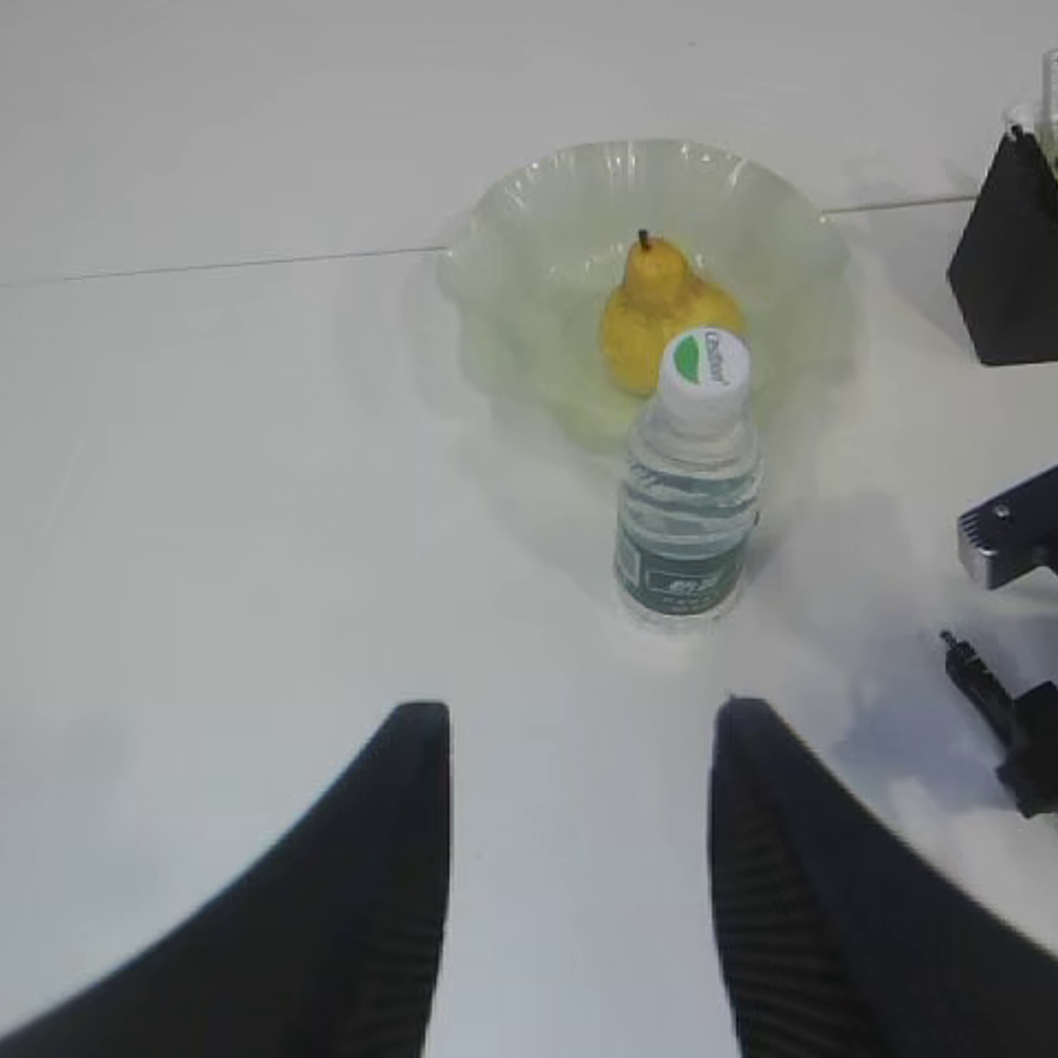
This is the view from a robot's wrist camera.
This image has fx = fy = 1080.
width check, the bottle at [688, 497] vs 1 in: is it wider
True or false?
True.
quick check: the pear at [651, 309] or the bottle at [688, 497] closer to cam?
The bottle.
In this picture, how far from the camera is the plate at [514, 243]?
Around 608 mm.
